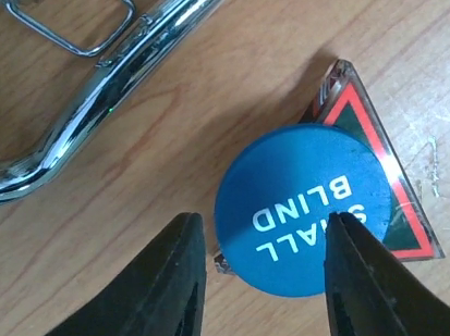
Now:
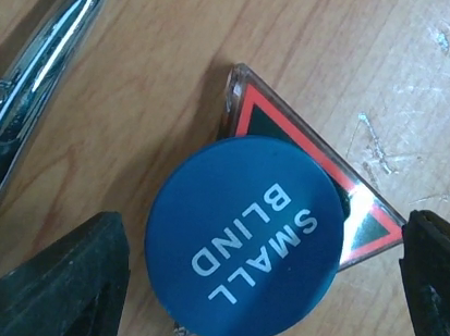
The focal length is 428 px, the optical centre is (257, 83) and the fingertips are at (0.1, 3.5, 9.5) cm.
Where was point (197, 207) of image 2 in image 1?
[273, 173]
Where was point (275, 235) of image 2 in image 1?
[327, 217]
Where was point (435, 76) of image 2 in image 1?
out of view
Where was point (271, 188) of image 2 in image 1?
[338, 178]
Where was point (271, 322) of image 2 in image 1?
[297, 286]
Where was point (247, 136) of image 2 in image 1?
[333, 128]
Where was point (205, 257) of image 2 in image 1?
[265, 216]
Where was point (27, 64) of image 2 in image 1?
[170, 10]
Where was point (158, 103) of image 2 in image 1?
[262, 71]
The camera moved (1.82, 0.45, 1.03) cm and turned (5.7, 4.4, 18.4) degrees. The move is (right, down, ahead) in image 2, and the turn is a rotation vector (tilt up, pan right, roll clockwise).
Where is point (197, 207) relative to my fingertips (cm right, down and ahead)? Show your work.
Match in image 1: (273, 173)
Lens distortion: small
Corrected for the turn = (273, 173) rotated by (-5.7, -4.4, -18.4) degrees = (276, 213)
Shift in x = 276 - 197 = 79 px
Pixels from centre = 276 - 257 = 19 px
Depth = (focal length × move right - pixels from centre × move ahead) / shift = (428 × 1.82 - 19 × 1.03) / 79 = (778.96 - 19.57) / 79 = 759.39 / 79 = 9.6 cm
Right of the camera = (x - centre x) × depth / focal length = (197 - 257) × 9.6 / 428 = -1.3 cm
Down from the camera = (y - centre y) × depth / focal length = (207 - 83) × 9.6 / 428 = 2.8 cm
From the fingertips = (right, down, depth) - fingertips = (-1.3, 2.8, 9.6) - (0.1, 3.5, 9.5) = (-1.4, -0.7, 0.1) cm
Between the fingers? yes
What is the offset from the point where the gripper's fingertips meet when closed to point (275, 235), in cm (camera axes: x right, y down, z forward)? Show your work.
Match in image 1: (327, 217)
Lens distortion: small
Corrected for the turn = (327, 217) rotated by (-5.7, -4.4, -18.4) degrees = (342, 238)
Shift in x = 342 - 275 = 67 px
Pixels from centre = 342 - 257 = 85 px
Depth = (focal length × move right - pixels from centre × move ahead) / shift = (428 × 1.82 - 85 × 1.03) / 67 = (778.96 - 87.55) / 67 = 691.41 / 67 = 10.3 cm
Right of the camera = (x - centre x) × depth / focal length = (275 - 257) × 10.3 / 428 = 0.4 cm
Down from the camera = (y - centre y) × depth / focal length = (235 - 83) × 10.3 / 428 = 3.7 cm
From the fingertips = (right, down, depth) - fingertips = (0.4, 3.7, 10.3) - (0.1, 3.5, 9.5) = (0.3, 0.2, 0.8) cm
Between the fingers? maybe
